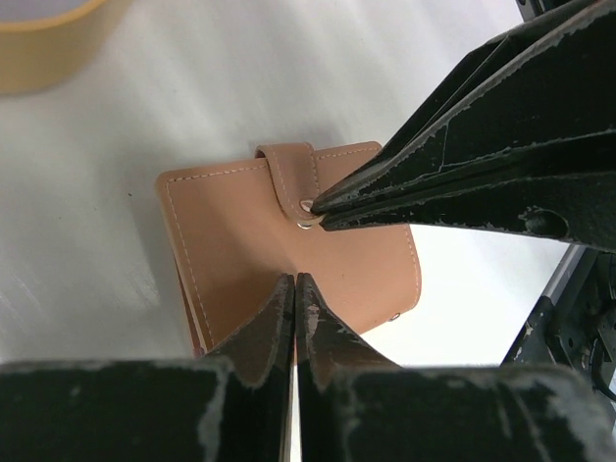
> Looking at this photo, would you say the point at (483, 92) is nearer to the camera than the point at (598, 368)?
Yes
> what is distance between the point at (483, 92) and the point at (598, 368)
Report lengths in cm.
29.0 cm
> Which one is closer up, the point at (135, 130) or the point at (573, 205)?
The point at (573, 205)
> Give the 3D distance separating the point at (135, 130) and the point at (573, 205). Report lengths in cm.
13.3 cm
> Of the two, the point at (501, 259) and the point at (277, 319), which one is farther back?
The point at (501, 259)
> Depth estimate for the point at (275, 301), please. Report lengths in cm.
11.3 cm
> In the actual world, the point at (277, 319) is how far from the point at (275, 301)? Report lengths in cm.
1.4 cm
